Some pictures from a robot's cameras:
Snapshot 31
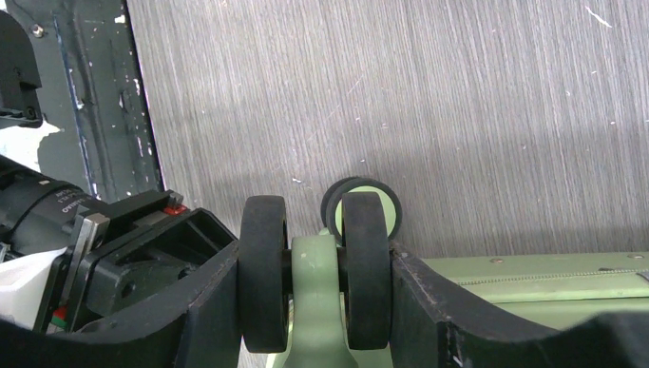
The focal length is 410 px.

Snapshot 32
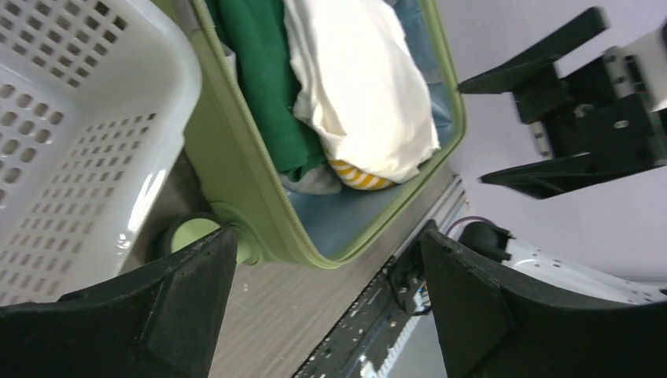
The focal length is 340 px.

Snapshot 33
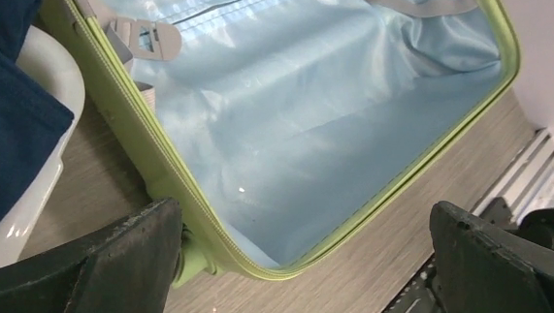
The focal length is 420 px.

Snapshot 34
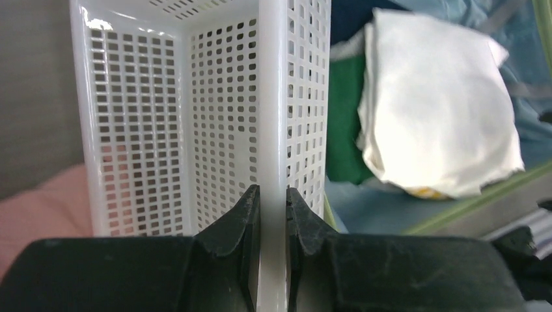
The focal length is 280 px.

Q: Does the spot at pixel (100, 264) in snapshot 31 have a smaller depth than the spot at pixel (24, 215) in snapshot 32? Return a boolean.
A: true
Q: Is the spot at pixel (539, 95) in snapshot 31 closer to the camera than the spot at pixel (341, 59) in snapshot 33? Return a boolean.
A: true
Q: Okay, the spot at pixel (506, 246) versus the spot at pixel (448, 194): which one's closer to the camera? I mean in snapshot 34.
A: spot at pixel (448, 194)
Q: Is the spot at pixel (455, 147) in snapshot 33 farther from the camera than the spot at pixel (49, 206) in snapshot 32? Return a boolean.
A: true
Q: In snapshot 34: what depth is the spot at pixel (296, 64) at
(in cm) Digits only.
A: 14.6
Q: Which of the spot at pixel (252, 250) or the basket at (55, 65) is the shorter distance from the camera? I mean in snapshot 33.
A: basket at (55, 65)
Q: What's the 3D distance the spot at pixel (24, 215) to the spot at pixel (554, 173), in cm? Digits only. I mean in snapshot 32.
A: 38.7
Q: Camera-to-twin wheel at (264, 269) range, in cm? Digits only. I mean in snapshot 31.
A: 12.3
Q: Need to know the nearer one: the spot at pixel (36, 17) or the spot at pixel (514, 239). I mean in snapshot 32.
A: spot at pixel (36, 17)
